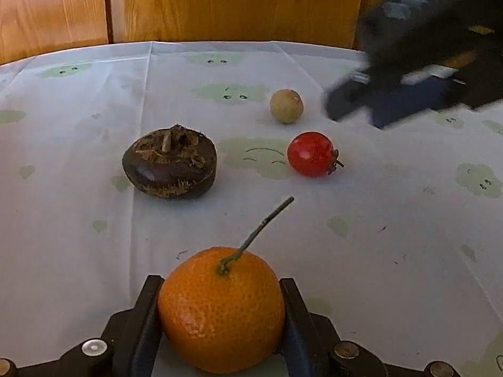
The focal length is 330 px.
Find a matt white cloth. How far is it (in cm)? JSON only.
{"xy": [409, 256], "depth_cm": 14.5}
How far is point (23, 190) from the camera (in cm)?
16.5
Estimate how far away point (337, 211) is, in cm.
16.9
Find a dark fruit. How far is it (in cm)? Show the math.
Pixel: (171, 162)
Endpoints: (122, 162), (217, 162)
Size in pixels = 217 - 122 = 95 px
True size ~ 4.9 cm
Depth = focal length * true size / size in pixels = 330 * 4.9 / 95 = 17.0 cm
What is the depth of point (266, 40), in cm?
44.7
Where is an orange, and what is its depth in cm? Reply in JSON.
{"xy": [222, 309], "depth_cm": 8.6}
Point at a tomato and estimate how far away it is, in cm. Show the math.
Pixel: (311, 154)
Endpoints: (297, 135), (326, 175)
Size in pixels = sqrt((326 - 297)**2 + (175 - 135)**2) = 49 px
True size ~ 2.9 cm
Depth = focal length * true size / size in pixels = 330 * 2.9 / 49 = 19.5 cm
